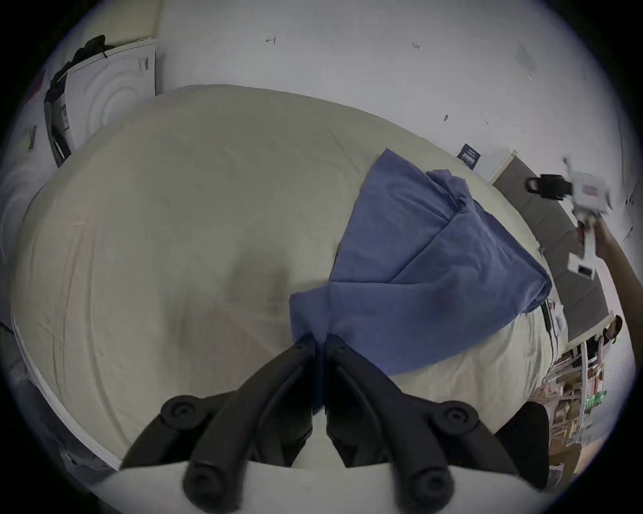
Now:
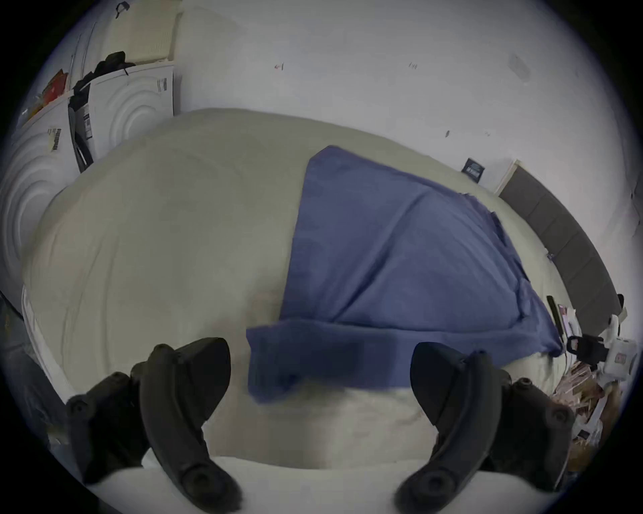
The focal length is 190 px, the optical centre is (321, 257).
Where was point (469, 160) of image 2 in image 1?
[466, 145]
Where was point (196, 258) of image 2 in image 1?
[176, 264]
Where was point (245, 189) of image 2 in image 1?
[230, 175]
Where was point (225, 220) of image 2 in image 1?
[207, 214]
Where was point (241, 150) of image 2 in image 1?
[226, 129]
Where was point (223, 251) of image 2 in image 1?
[206, 254]
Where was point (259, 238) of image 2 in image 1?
[246, 235]
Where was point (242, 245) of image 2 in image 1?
[227, 245]
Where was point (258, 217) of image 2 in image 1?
[244, 209]
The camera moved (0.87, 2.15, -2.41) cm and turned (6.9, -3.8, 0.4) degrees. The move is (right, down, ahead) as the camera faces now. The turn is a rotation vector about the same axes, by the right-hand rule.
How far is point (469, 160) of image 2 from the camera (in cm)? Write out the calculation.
In image 1: (466, 145)
Lens distortion: too large to triangulate
Depth ~ 86.1 cm
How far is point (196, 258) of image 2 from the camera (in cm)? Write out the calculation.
In image 1: (176, 264)
Lens distortion: too large to triangulate
Depth ~ 16.0 cm
